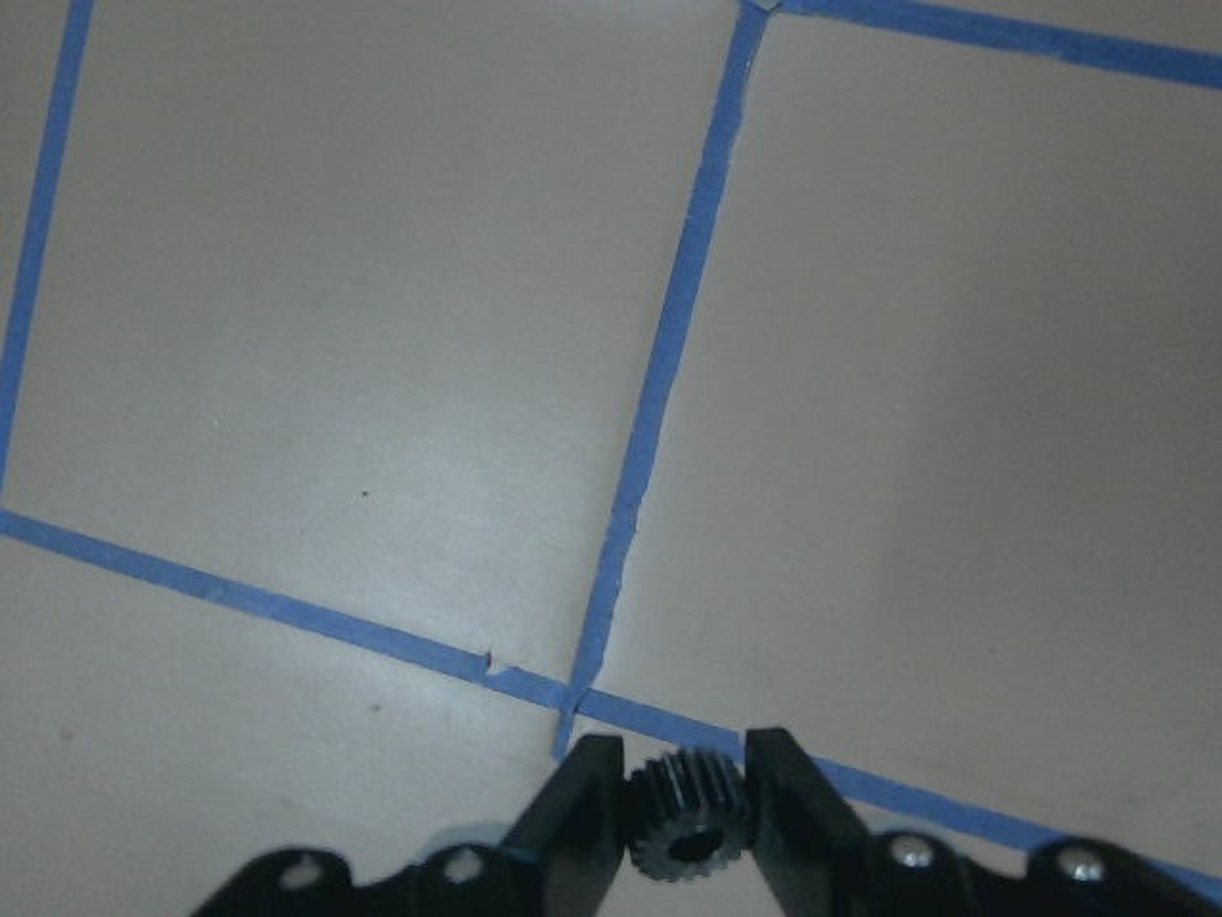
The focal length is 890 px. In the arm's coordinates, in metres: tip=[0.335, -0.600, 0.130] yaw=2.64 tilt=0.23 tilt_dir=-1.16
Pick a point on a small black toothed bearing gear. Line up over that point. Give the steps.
Small black toothed bearing gear: at (682, 818)
Spot straight below the gripper: (726, 641)
Gap right in the image ≈ 0.005 m (measured in the arm's xy plane; from this camera angle, the point appears left of the landing spot)
Gap up in the image ≈ 0.004 m
Image right, in the arm's axes = (cos(yaw), sin(yaw)) = (cos(2.64), sin(2.64)) = (-0.877, 0.481)
Image up, in the arm's axes = (-sin(yaw), cos(yaw)) = (-0.481, -0.877)
Move = gap right * image right + gap up * image up = 0.005 * (-0.877, 0.481) + 0.004 * (-0.481, -0.877) = (-0.006, -0.001) m
New position = tip + move = (0.335, -0.600) + (-0.006, -0.001) = (0.329, -0.601) m
Length of the move = sqrt((-0.006)^2 + (-0.001)^2) = 0.006 m
Lined up already (within 0.02 m)? 0.006 < 0.02, so yes
